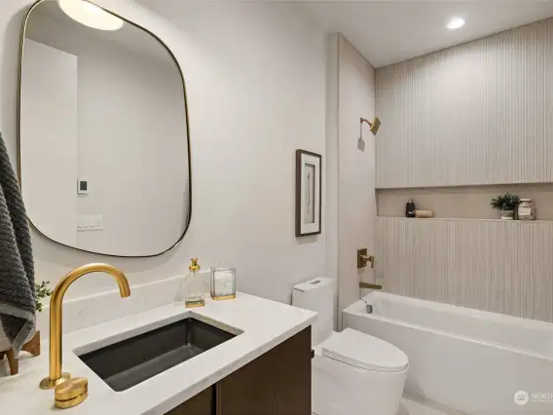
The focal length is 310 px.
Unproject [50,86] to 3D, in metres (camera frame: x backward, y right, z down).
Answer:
(-1.01, -0.75, -0.40)

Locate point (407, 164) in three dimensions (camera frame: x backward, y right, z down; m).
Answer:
(-2.96, 1.26, -0.42)

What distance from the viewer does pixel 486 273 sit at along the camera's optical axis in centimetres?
254

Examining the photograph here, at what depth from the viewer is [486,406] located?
1944 mm

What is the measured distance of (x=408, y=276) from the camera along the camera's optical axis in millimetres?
2919

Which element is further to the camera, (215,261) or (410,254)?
(410,254)

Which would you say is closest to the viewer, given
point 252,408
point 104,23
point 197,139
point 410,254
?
point 252,408

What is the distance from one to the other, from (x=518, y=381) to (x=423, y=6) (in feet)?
8.25

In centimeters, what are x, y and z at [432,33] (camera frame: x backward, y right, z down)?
(-249, 127, -141)

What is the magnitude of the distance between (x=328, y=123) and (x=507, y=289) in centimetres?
195

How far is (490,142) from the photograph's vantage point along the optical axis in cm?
254

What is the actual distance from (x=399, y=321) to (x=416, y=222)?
3.24 ft

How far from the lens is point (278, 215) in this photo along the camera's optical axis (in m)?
1.95

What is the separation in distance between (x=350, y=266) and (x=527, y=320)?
1352 millimetres

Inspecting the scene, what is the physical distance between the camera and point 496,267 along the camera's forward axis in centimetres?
250

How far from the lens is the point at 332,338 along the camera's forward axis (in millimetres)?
2059

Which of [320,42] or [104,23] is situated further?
[320,42]

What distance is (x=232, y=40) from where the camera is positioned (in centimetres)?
163

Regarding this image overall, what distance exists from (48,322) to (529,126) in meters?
3.20

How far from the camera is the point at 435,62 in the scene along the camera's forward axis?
2.80 m

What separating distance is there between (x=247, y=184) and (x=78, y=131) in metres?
0.84

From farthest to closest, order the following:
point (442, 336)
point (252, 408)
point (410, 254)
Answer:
point (410, 254)
point (442, 336)
point (252, 408)

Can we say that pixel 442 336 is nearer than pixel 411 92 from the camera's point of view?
Yes
